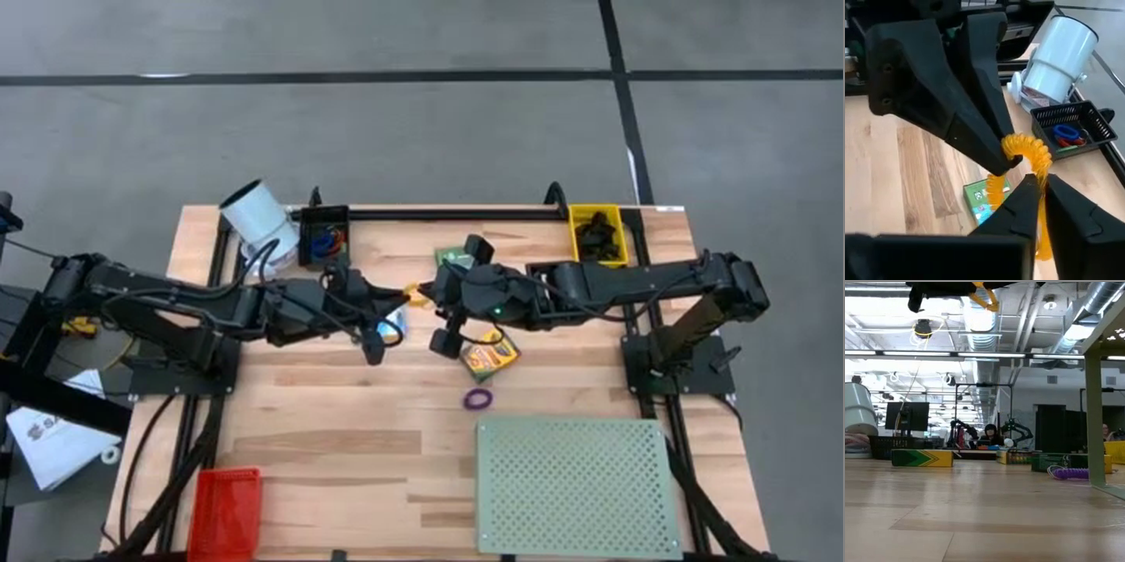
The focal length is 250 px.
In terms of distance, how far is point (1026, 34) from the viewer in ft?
0.612

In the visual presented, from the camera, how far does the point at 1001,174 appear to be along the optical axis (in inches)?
5.00

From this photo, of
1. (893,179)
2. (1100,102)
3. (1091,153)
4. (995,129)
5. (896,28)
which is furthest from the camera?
(1100,102)

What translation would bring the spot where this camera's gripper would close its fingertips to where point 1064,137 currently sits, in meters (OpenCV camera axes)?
(0.139, -0.025, 0.402)

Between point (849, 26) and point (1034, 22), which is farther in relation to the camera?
point (1034, 22)

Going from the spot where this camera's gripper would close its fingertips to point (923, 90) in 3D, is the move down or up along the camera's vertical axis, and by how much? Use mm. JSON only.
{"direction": "up", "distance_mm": 42}

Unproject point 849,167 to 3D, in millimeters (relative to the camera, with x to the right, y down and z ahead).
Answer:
(-218, 45, 441)

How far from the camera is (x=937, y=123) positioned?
0.136 m

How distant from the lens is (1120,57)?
250.5cm

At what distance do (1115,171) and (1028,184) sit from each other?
0.478 m

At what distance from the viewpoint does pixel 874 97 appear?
131mm

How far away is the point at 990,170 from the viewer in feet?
0.424

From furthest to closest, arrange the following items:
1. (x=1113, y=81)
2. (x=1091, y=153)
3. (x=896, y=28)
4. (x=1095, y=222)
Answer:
(x=1113, y=81) > (x=1091, y=153) > (x=896, y=28) > (x=1095, y=222)

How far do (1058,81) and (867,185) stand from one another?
38.3 cm

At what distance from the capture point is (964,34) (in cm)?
13.0

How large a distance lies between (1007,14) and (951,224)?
320 millimetres

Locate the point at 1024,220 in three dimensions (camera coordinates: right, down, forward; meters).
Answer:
(0.010, 0.021, 0.065)

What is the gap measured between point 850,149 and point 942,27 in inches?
15.24

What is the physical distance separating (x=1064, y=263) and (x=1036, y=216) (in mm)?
18

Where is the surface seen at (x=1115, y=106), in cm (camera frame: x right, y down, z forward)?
(109.6, -28.4, 200.0)

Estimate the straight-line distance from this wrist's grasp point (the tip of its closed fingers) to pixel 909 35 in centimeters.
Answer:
8.4

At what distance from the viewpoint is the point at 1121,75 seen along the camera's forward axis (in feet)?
7.510

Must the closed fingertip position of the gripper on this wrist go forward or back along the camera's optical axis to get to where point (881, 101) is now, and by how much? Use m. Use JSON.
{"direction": "forward", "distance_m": 0.030}

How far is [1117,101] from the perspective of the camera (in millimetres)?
2039

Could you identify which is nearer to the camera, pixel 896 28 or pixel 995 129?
pixel 896 28

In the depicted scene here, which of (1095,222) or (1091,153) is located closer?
(1095,222)

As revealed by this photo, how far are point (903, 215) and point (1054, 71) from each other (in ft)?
1.205
